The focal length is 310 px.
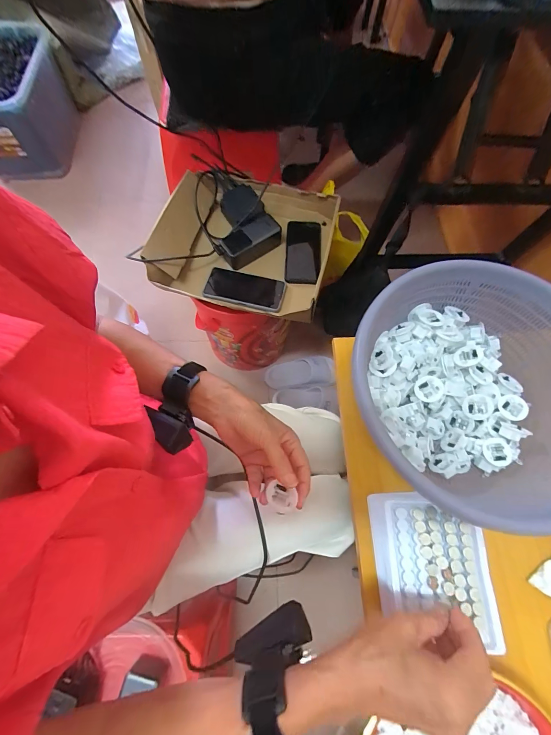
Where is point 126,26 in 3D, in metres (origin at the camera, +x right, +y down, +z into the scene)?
(-0.582, -1.335, 1.211)

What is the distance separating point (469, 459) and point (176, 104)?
0.804 m

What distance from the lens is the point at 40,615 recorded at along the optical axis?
0.601 ft

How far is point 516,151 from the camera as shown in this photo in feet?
1.760

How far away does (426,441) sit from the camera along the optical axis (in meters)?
0.384

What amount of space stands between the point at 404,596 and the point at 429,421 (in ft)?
0.640

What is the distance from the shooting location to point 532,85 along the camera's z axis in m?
0.673

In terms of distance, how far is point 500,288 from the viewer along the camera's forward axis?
0.384 meters

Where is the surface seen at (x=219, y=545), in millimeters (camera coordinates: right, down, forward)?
(-73, 231, 403)

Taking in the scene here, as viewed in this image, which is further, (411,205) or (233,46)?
(411,205)

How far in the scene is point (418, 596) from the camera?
0.986 feet

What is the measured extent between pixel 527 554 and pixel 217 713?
1.227 feet

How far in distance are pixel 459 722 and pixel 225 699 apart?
0.169m

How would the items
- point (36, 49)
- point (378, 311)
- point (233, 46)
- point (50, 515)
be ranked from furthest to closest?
point (36, 49) → point (233, 46) → point (378, 311) → point (50, 515)

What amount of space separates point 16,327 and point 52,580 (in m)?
0.158

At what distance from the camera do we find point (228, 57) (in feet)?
1.492

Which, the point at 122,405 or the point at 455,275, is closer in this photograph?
the point at 122,405

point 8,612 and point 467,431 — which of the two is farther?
point 467,431

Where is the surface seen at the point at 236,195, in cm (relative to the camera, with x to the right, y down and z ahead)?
(-8.5, -37.6, 67.8)

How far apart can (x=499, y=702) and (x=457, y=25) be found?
2.370 ft

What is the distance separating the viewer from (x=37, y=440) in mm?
167

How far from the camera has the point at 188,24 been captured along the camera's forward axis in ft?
1.425

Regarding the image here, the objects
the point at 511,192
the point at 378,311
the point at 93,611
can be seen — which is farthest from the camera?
the point at 511,192
